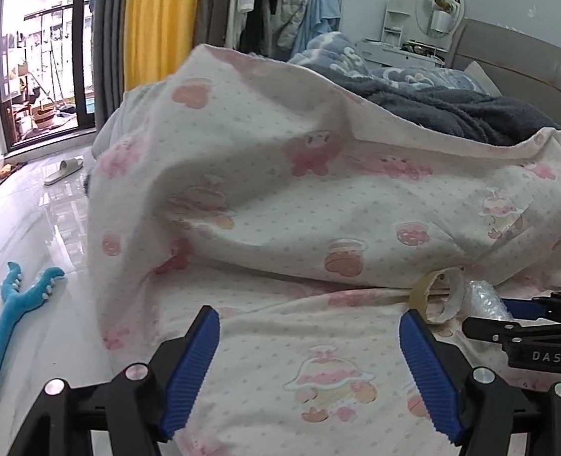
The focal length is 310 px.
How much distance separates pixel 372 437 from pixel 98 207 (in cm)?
27.4

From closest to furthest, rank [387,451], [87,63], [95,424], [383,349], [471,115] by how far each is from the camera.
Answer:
[95,424]
[387,451]
[383,349]
[471,115]
[87,63]

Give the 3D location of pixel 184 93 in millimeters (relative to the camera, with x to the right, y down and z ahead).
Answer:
(-76, -104, 214)

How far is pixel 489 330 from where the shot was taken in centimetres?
18.0

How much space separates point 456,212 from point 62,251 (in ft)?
3.68

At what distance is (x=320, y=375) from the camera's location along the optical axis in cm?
18.4

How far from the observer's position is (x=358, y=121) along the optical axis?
258 millimetres

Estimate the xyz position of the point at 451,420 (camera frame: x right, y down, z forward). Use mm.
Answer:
(44, 52, 60)

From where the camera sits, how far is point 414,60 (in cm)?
176.6

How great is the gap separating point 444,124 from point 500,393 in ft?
1.17

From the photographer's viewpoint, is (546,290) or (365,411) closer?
(365,411)

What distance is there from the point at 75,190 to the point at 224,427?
1406mm

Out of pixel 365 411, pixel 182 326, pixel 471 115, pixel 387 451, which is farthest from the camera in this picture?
pixel 471 115

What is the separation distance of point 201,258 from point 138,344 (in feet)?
0.41

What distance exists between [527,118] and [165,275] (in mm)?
516

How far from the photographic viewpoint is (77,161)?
138.3cm

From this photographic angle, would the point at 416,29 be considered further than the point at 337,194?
Yes

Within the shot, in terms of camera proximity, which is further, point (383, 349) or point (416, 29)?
point (416, 29)

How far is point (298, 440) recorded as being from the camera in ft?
0.50

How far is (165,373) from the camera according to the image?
0.261 feet

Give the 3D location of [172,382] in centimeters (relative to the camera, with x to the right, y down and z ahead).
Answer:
(-3.2, 4.4, 7.7)

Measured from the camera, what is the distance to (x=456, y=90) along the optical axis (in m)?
0.44

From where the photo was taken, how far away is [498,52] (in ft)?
4.39
